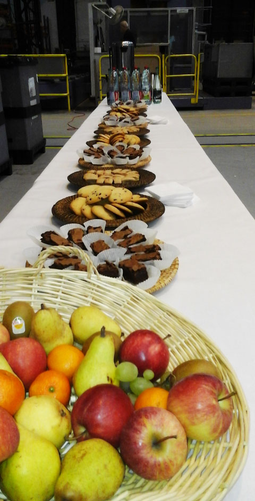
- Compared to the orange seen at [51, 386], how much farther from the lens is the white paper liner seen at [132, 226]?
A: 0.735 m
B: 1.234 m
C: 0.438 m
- C
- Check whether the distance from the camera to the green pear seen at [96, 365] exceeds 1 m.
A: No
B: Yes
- A
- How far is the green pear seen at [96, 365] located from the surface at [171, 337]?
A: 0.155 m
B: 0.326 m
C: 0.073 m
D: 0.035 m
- A
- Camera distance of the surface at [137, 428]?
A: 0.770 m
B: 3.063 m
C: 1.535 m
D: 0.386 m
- A
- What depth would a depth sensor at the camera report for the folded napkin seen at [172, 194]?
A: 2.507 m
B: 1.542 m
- B
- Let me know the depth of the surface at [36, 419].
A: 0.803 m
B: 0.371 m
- A
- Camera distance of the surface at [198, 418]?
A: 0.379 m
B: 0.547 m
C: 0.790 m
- C
